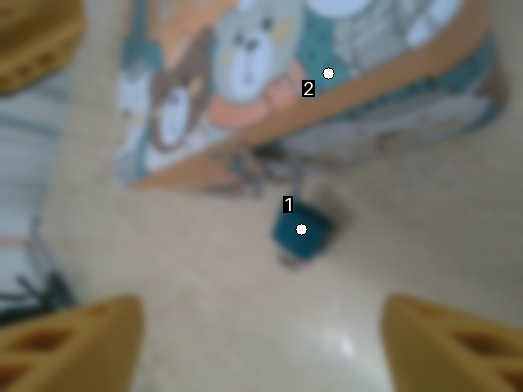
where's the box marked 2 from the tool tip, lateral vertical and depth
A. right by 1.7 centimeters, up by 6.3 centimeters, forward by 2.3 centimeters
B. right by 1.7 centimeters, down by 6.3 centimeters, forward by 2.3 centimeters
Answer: A
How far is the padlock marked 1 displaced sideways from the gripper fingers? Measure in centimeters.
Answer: right by 1.8 centimeters
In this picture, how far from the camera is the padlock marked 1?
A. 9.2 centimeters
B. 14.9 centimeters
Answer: B
